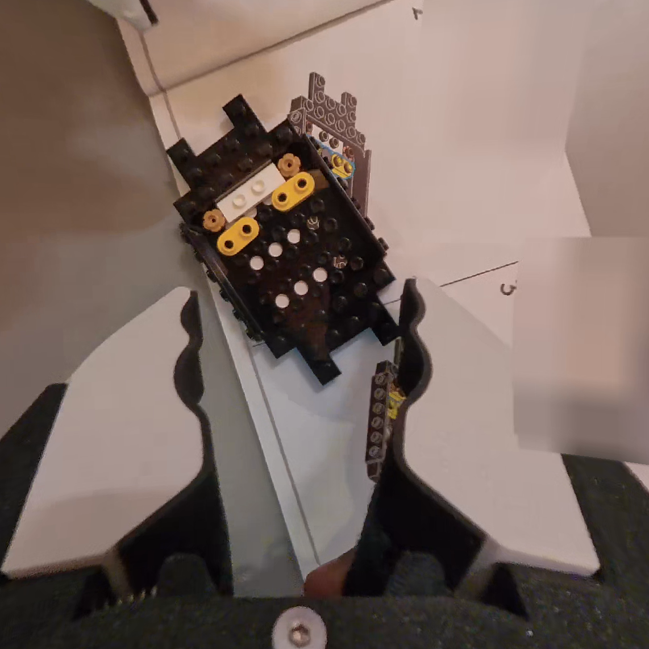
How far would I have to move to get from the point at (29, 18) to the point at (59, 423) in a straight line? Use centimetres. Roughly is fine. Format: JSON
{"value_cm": 17}
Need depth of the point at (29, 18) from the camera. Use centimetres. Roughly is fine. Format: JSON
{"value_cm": 17}
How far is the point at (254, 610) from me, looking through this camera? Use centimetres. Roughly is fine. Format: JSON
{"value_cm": 5}
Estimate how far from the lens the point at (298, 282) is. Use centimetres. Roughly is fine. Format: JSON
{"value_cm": 16}
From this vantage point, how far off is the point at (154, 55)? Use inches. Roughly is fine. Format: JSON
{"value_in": 6}
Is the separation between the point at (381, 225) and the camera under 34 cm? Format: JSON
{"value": true}
